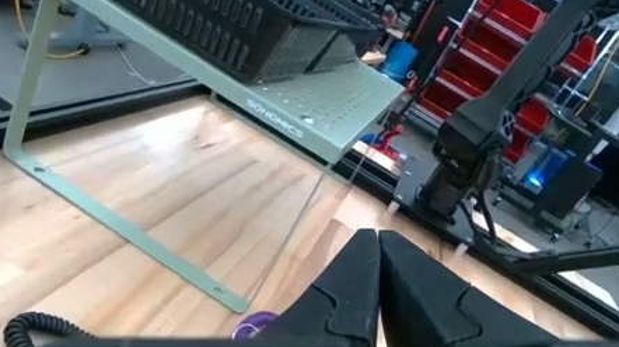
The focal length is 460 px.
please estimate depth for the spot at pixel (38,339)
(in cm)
Around 25 cm
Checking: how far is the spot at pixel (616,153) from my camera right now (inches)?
Around 134 in
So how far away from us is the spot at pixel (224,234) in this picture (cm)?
Around 41 cm
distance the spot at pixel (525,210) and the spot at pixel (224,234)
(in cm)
Around 367 cm
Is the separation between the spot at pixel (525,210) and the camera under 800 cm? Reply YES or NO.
YES
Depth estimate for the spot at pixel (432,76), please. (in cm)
Around 375 cm
